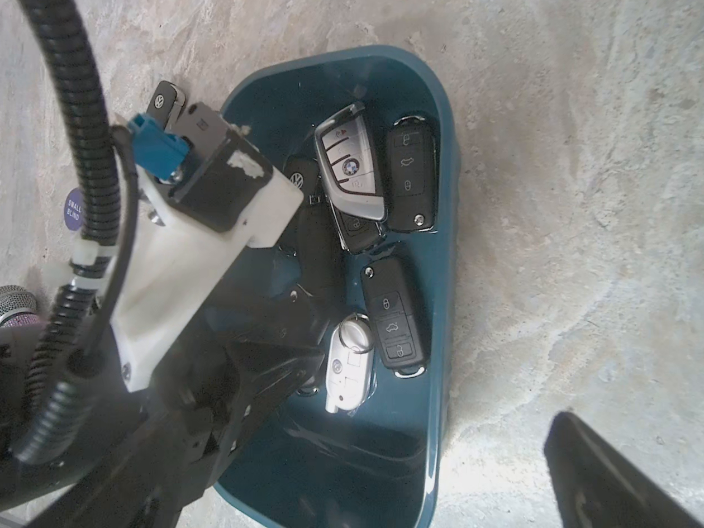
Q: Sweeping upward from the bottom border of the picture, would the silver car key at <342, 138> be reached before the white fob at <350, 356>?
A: no
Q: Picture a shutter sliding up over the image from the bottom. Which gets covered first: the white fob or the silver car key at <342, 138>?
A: the white fob
